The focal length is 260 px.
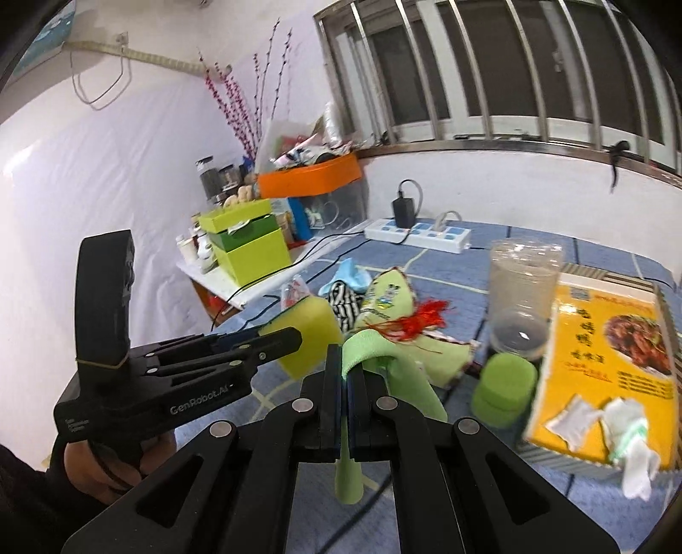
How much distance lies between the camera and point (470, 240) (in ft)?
1.689

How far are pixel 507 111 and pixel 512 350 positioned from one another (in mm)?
600

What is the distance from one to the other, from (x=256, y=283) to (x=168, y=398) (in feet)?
1.699

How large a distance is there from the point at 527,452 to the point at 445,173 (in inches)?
24.48

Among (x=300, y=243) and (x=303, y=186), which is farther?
(x=300, y=243)

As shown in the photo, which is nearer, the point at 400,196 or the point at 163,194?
the point at 400,196

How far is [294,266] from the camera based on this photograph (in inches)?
24.79

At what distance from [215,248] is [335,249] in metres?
0.353

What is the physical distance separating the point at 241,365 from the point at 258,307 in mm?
352

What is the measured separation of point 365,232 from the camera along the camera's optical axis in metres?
0.654

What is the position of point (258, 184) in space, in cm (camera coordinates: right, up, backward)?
(-24.4, 30.8, -72.7)

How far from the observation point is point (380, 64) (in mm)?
624

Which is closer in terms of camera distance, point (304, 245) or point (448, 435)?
point (448, 435)

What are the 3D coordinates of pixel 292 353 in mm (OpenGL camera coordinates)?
(-36, -52, -194)

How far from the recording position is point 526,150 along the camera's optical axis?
1.350 ft

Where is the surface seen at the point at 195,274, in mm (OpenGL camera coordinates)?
(-486, 40, -791)

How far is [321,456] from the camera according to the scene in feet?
0.212

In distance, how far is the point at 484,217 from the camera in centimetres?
56.5

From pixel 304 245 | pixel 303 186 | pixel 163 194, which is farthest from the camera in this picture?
pixel 163 194

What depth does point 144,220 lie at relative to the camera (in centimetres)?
86.2

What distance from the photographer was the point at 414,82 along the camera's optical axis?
0.595 m

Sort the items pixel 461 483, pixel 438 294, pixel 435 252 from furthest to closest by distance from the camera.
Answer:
pixel 435 252 → pixel 438 294 → pixel 461 483

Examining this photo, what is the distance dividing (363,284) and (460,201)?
1.307ft
